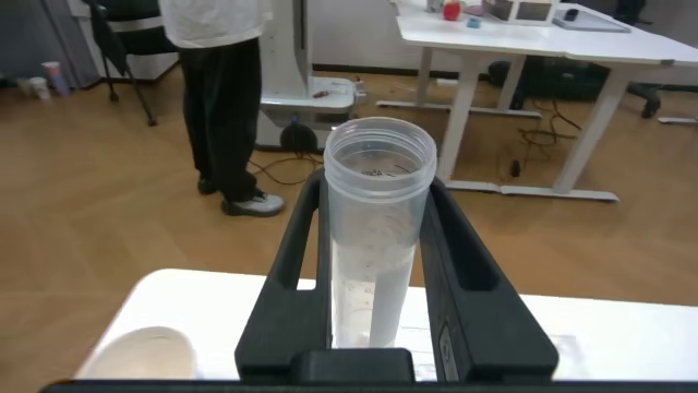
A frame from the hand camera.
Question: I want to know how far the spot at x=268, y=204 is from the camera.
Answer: 152.7 cm, roughly.

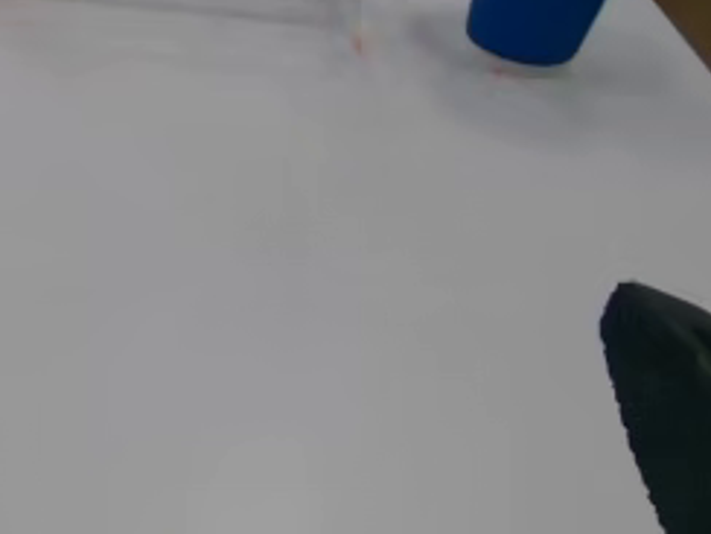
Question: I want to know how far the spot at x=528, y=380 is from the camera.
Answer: 34.1 cm, roughly.

